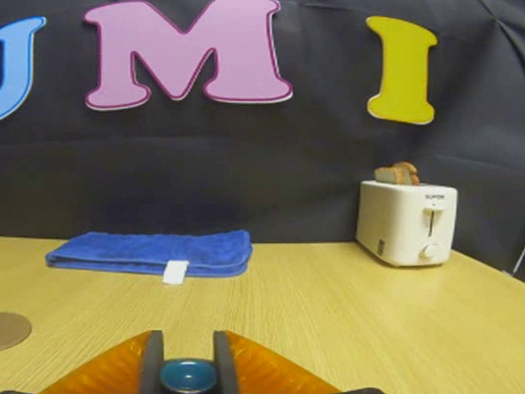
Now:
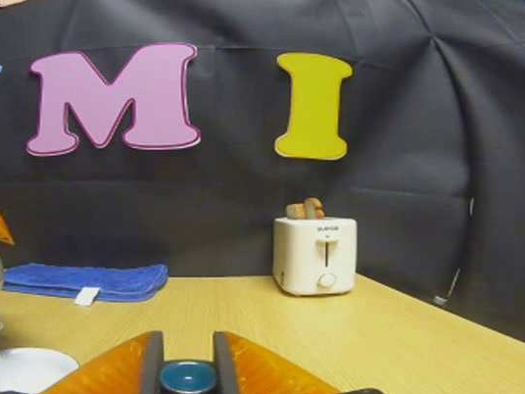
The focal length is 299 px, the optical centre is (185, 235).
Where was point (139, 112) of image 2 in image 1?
[222, 62]
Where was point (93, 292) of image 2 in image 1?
[182, 267]
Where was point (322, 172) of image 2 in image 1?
[408, 137]
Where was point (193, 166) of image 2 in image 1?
[280, 124]
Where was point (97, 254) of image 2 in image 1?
[167, 220]
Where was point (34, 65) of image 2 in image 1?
[89, 14]
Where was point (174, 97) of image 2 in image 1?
[262, 49]
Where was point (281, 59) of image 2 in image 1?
[370, 20]
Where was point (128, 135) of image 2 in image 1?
[211, 87]
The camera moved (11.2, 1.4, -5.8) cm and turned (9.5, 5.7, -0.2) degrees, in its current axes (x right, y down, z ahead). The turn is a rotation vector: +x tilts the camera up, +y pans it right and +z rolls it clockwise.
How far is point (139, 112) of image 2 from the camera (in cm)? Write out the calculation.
Same point in image 1: (222, 62)
Lens distortion: too large to triangulate
Estimated depth ≈ 54.0 cm
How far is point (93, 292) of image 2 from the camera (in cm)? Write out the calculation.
Same point in image 1: (182, 267)
Lens distortion: too large to triangulate
Estimated depth ≈ 49.2 cm
